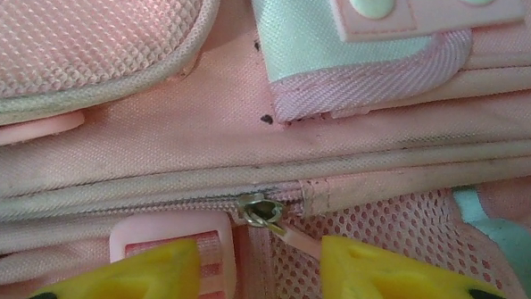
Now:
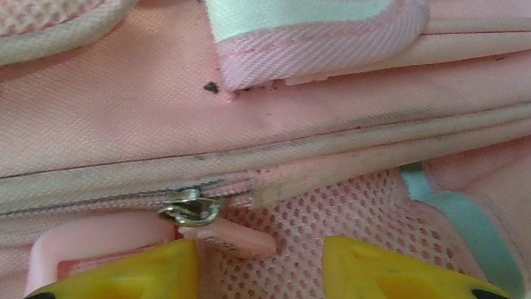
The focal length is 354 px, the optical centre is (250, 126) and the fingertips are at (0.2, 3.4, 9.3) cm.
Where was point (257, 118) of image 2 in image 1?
[307, 138]
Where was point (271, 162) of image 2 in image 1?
[320, 174]
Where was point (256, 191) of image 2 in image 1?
[307, 200]
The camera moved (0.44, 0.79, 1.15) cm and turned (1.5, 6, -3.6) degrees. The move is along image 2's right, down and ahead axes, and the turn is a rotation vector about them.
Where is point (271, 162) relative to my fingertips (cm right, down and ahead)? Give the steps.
In image 1: (320, 174)
Lens distortion: small
With the camera's turn undone = (320, 174) rotated by (-1.5, -6, 3.6) degrees = (279, 186)
Shift in y = 186 − 162 = 24 px
Pixels from centre = 186 − 126 = 60 px
Depth = (focal length × move down − pixels from centre × move ahead) ÷ shift = (354 × 0.79 − 60 × 1.15) ÷ 24 = (279.66 − 69) ÷ 24 = 210.66 ÷ 24 = 8.8 cm
Right of the camera = (x − centre x) × depth ÷ focal length = (271 − 250) × 8.8 ÷ 354 = 0.5 cm
Down from the camera = (y − centre y) × depth ÷ focal length = (162 − 126) × 8.8 ÷ 354 = 0.9 cm
From the fingertips = (right, down, depth) − fingertips = (0.5, 0.9, 8.8) − (0.2, 3.4, 9.3) = (0.3, -2.5, -0.5) cm
Would the fingertips close on that exact spot? no
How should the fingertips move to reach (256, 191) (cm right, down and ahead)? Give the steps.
In image 1: (307, 200)
Lens distortion: small
With the camera's turn undone = (307, 200) rotated by (-1.5, -6, 3.6) degrees = (265, 211)
Shift in y = 211 − 191 = 20 px
Pixels from centre = 211 − 126 = 85 px
Depth = (focal length × move down − pixels from centre × move ahead) ÷ shift = (354 × 0.79 − 85 × 1.15) ÷ 20 = (279.66 − 97.75) ÷ 20 = 181.91 ÷ 20 = 9.1 cm
Right of the camera = (x − centre x) × depth ÷ focal length = (256 − 250) × 9.1 ÷ 354 = 0.2 cm
Down from the camera = (y − centre y) × depth ÷ focal length = (191 − 126) × 9.1 ÷ 354 = 1.7 cm
From the fingertips = (right, down, depth) − fingertips = (0.2, 1.7, 9.1) − (0.2, 3.4, 9.3) = (0.0, -1.7, -0.2) cm
Would the fingertips close on that exact spot? maybe
